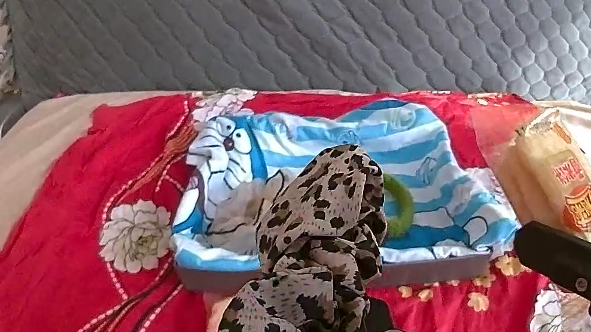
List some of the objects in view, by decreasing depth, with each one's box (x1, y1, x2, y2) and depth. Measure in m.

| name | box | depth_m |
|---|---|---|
| green ring | [383, 173, 415, 238] | 0.367 |
| blue striped cloth | [172, 99, 520, 272] | 0.361 |
| gray shallow box | [176, 254, 491, 293] | 0.328 |

